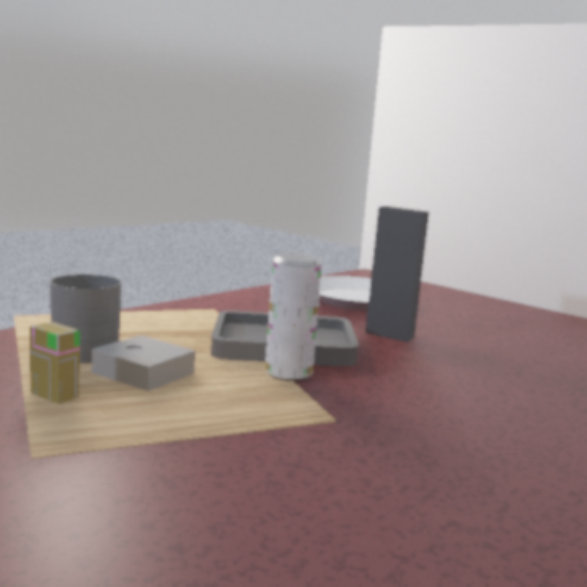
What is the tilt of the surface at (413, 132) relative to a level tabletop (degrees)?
90 degrees.

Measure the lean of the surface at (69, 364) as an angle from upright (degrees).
0 degrees.

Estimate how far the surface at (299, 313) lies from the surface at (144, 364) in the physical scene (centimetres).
16.5 cm.

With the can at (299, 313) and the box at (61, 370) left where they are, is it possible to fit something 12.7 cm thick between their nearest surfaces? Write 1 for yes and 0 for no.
1

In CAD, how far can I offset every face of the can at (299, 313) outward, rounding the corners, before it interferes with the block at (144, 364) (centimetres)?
7.7 cm.

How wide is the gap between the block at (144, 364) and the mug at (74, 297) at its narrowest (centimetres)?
1.6 cm.

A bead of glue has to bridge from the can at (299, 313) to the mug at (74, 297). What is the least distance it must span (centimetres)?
16.8 cm.

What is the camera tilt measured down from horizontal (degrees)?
13 degrees.

